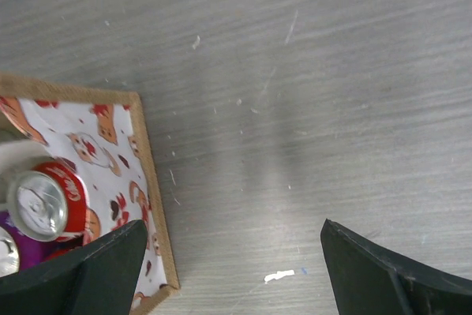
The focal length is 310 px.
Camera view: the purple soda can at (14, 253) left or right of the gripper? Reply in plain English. In the photo, the purple soda can at (14, 253) is found to the left of the gripper.
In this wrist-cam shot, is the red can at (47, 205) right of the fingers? no
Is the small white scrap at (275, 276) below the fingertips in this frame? Yes.
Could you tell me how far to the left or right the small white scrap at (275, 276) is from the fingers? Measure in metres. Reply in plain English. With respect to the gripper tips, the lateral displacement of the small white scrap at (275, 276) is 0.042 m right.
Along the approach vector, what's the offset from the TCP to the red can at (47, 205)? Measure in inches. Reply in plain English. Along the tool axis, the red can at (47, 205) sits beyond the tool tip by 2.2 in.
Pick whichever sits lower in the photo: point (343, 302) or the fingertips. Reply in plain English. In the photo, point (343, 302) appears lower than the fingertips.
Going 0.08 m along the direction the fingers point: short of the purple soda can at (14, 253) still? no
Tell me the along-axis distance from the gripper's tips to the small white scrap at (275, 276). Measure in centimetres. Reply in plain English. The remaining forward travel before the fingers are even with the small white scrap at (275, 276) is 5.4 cm.
